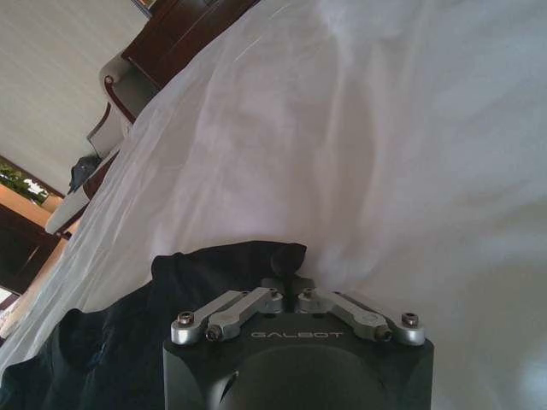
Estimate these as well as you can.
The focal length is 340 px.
Q1. is the spot at (32, 280) further away than 160cm from cam
A1. yes

Q2. Looking at this photo, is the spot at (128, 291) farther from the camera than the spot at (181, 274)?
A2. yes

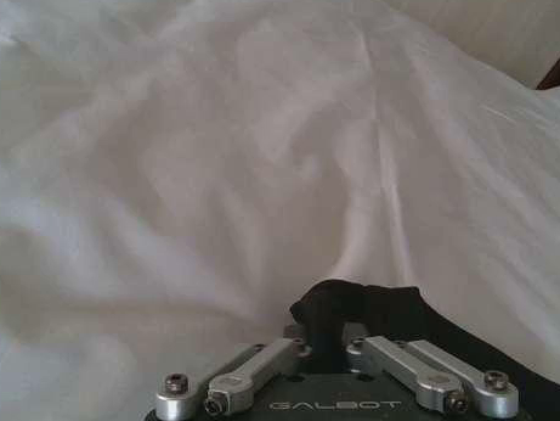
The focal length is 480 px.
Q3. is the spot at (510, 225) further away than 80cm from cam
A3. no

Q4. Looking at this photo, is the spot at (267, 229) farther from the camera than the spot at (547, 107)?
A4. no

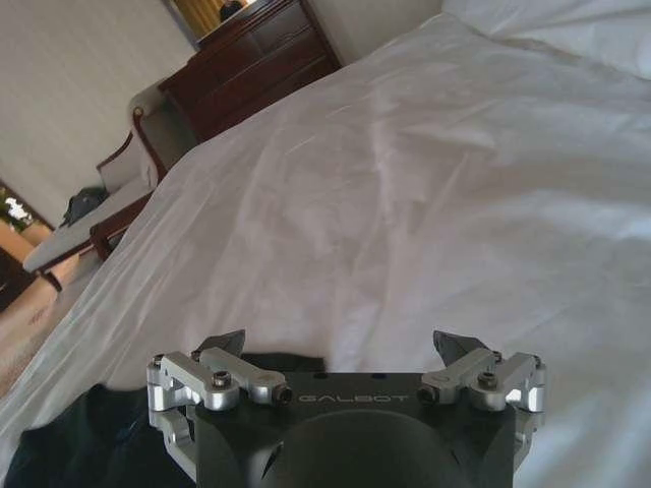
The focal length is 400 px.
Q5. is the spot at (552, 179) further away than 20cm from cam
A5. yes

Q6. Looking at this photo, is the spot at (73, 455) farther from the camera than the spot at (347, 145)?
A6. no

